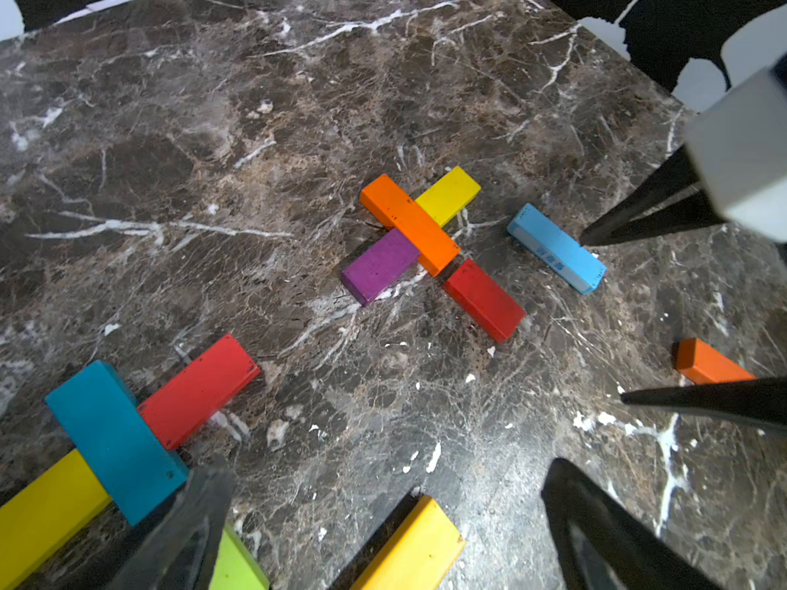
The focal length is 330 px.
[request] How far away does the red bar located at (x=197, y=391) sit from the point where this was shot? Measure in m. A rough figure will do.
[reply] Approximately 0.19 m.
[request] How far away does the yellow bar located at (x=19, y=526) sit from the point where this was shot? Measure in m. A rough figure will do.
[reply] Approximately 0.16 m.
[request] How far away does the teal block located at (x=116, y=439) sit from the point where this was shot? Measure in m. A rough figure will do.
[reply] Approximately 0.18 m.
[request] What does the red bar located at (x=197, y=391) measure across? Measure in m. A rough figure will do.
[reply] Roughly 0.03 m.
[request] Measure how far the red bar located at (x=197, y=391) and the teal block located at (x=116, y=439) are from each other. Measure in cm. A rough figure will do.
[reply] It comes to 4 cm.
